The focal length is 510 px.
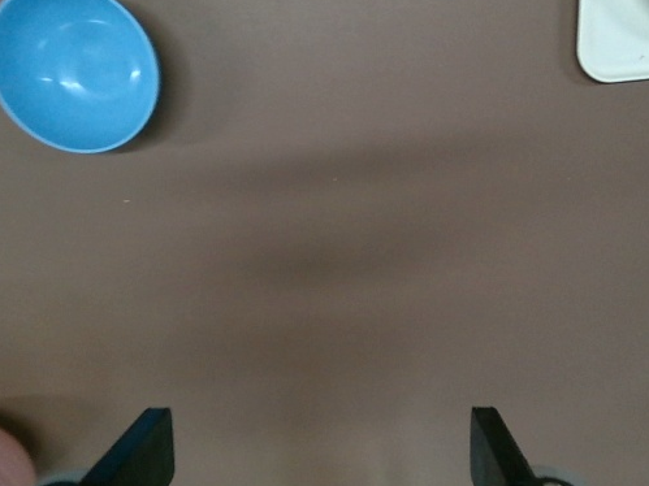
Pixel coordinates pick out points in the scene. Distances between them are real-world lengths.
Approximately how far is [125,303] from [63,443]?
0.684ft

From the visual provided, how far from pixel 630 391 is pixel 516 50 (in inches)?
16.51

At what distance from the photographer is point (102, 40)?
1.451 feet

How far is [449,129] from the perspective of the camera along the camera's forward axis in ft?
1.551

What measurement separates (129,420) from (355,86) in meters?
0.454

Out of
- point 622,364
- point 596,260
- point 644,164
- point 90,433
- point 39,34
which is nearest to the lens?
point 39,34

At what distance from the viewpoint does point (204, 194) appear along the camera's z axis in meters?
0.501

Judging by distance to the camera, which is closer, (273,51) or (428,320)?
(273,51)

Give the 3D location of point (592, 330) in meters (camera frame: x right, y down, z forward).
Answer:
(0.300, 0.098, 0.547)

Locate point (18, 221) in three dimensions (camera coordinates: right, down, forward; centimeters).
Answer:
(-30.2, -2.2, 51.5)

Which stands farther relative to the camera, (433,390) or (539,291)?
(433,390)

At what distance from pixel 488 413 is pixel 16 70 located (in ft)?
1.511

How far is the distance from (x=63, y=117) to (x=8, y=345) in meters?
0.272

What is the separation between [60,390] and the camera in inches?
23.10

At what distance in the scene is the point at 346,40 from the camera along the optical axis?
0.447 m

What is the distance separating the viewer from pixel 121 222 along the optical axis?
0.514 metres

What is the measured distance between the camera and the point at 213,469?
0.625m

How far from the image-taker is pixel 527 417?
0.590 metres

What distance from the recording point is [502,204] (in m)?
0.498

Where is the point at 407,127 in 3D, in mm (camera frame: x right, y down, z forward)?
(80, -110, 473)

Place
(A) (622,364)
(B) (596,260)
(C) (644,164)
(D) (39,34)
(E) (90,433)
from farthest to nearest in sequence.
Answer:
(E) (90,433)
(A) (622,364)
(B) (596,260)
(C) (644,164)
(D) (39,34)

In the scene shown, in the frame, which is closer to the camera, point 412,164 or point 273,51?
point 273,51

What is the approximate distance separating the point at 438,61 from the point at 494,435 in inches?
15.49
